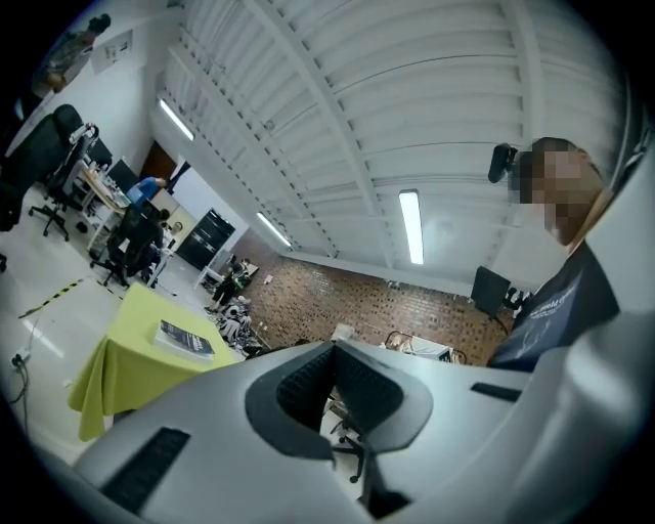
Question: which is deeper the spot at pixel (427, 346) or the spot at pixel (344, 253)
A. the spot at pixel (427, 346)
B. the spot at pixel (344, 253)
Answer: B.

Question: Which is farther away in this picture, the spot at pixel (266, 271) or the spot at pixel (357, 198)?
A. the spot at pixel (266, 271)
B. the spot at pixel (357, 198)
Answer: A.

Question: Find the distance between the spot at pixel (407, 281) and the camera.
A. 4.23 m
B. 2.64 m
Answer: B.

